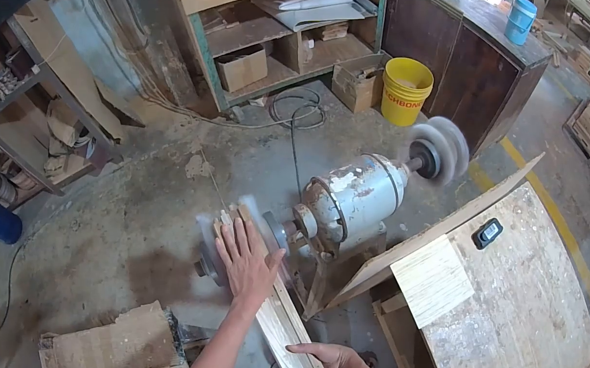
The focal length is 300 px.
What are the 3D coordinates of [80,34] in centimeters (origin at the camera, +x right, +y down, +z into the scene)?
(-142.5, -105.1, 145.2)

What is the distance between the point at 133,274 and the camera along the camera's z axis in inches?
57.30

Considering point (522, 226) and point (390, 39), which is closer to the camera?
point (522, 226)

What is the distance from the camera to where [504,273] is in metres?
0.644

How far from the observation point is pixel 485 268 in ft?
2.156

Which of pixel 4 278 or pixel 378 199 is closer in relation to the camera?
pixel 378 199

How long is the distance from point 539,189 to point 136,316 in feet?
8.896

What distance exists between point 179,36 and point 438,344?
1.962 m

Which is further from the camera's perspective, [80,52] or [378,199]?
[80,52]

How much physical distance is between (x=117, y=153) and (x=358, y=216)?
171.4cm

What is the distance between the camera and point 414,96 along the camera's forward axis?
177.5 cm

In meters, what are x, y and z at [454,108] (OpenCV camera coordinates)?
(1.030, -0.477, 1.666)

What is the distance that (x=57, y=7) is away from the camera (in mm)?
1211

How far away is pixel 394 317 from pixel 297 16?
1659 millimetres

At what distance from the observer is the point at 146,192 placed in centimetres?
171.1

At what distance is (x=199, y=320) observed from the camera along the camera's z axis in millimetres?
1329

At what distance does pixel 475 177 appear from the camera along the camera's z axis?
175.2 cm

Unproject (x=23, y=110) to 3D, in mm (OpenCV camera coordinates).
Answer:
(-1703, -494, 1257)

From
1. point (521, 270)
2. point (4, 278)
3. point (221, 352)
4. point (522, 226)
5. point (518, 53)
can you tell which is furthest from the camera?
point (4, 278)

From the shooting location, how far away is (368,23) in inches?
73.39

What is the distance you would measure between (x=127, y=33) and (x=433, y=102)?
212.2cm

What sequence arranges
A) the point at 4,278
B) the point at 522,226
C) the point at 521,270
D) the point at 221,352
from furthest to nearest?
the point at 4,278, the point at 522,226, the point at 521,270, the point at 221,352

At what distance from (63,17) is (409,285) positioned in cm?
232.9
